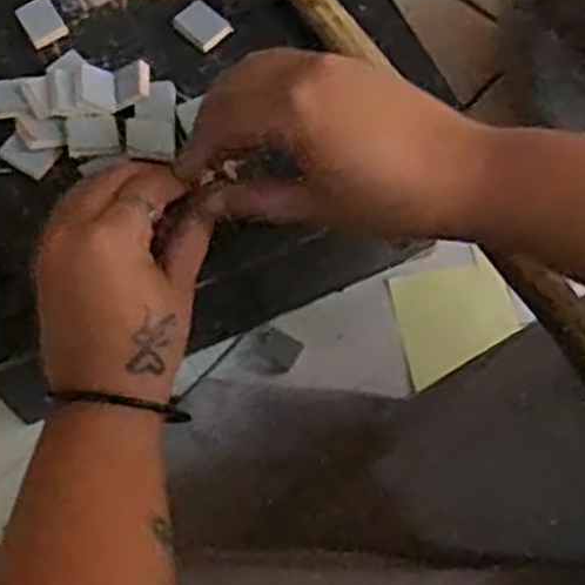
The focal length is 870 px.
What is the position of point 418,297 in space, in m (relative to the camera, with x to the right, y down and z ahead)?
(0.079, 0.003, 0.557)

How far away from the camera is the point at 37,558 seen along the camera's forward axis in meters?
0.291

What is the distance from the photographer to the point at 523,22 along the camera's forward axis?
0.529 m

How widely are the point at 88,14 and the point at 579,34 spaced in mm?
272

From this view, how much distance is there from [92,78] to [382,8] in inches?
6.47

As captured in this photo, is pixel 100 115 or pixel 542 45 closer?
pixel 100 115

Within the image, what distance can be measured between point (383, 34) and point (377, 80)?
15.1 centimetres

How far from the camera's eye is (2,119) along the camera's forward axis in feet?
1.416

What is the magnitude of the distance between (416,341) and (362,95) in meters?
0.252

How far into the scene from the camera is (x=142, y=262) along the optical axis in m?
0.351

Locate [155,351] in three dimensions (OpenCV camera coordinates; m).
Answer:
(-0.056, 0.024, 0.353)

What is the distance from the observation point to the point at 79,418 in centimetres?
33.9

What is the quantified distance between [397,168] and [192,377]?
0.255 metres

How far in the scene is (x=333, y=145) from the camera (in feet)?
1.066

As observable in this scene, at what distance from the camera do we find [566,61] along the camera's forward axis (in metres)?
0.508

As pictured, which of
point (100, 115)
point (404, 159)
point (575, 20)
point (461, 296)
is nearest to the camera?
point (404, 159)

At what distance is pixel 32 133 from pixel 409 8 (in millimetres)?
341

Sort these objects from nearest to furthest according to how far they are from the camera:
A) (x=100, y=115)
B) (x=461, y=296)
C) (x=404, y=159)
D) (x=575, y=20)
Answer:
(x=404, y=159)
(x=100, y=115)
(x=575, y=20)
(x=461, y=296)

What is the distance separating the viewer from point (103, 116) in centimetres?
42.6

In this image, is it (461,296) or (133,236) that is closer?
(133,236)

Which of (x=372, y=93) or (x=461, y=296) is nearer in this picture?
(x=372, y=93)

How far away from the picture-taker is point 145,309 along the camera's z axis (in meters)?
0.349

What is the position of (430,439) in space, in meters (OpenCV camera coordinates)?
(0.066, 0.071, 0.432)
